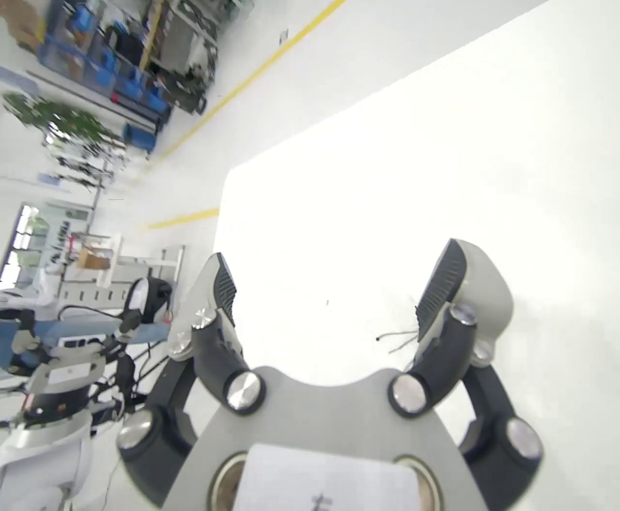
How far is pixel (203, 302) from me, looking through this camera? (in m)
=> Somewhere near 0.09 m.
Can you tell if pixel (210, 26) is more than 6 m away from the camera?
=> no
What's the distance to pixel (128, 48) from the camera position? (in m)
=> 3.02 m from the camera.
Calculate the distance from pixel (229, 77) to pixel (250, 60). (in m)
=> That's roughly 0.50 m.
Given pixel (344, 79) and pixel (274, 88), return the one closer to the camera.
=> The closer one is pixel (344, 79).
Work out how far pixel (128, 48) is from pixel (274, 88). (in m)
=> Looks like 2.81 m.
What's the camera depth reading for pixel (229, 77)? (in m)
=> Pixel (229, 77) sits about 2.78 m away.
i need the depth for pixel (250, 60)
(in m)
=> Close to 2.46 m.
